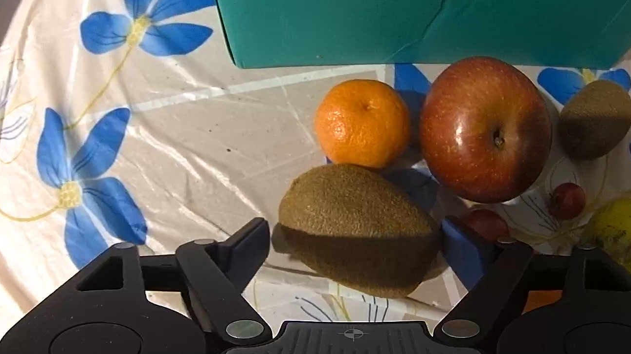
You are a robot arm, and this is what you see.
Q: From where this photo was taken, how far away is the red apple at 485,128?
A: Approximately 14.6 cm.
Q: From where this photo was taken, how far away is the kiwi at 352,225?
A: Approximately 12.4 cm.
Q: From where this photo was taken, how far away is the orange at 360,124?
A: Approximately 15.9 cm.
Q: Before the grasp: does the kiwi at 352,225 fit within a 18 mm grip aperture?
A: no
